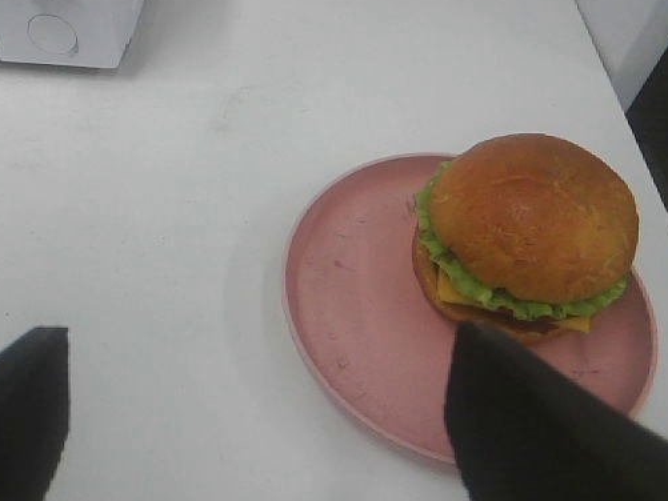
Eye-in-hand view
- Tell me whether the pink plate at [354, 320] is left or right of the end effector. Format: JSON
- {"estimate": "right"}
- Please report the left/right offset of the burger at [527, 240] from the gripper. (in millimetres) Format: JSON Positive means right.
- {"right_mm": 135}
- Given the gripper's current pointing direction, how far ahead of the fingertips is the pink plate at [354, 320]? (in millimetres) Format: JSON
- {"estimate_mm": 236}
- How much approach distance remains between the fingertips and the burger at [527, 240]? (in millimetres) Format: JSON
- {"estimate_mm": 197}
